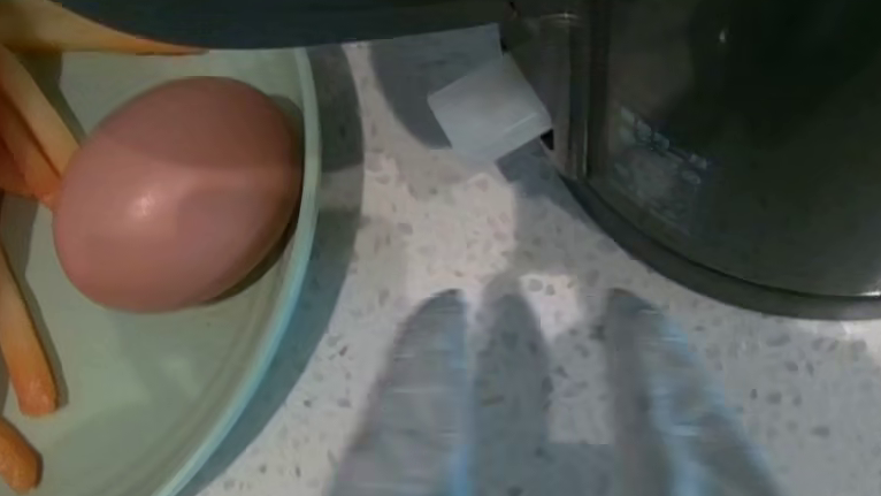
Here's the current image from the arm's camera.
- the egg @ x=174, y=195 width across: 54 mm
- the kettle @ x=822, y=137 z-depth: 102 mm
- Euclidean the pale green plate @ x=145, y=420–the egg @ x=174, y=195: 60 mm
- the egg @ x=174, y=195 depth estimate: 160 mm
